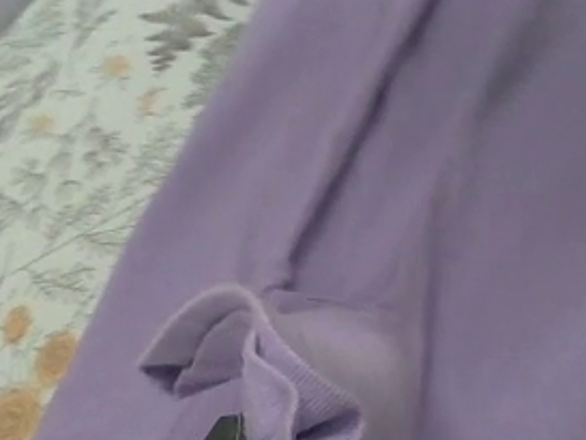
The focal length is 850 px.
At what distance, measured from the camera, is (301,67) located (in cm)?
43.5

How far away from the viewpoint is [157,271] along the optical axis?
0.41 metres

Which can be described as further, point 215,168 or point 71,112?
point 71,112

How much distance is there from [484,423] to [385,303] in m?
0.07

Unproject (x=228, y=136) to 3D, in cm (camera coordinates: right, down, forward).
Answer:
(-3.3, -4.1, 43.6)

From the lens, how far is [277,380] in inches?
5.29

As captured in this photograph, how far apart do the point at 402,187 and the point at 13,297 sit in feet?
0.74

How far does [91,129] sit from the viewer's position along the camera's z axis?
1.633 ft

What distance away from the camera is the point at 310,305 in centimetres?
36.9

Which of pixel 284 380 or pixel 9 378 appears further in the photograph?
pixel 9 378

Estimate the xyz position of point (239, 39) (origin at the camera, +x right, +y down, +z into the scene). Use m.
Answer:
(-0.029, -0.095, 0.469)

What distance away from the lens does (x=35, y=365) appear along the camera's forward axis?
1.413 ft

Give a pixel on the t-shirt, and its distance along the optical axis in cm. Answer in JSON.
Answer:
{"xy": [453, 226], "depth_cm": 36.6}

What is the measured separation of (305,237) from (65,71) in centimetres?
22.5

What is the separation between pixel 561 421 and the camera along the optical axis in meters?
0.31

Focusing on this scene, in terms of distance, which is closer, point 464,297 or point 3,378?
point 464,297

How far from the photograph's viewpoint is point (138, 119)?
485 mm

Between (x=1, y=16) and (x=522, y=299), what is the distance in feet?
1.43
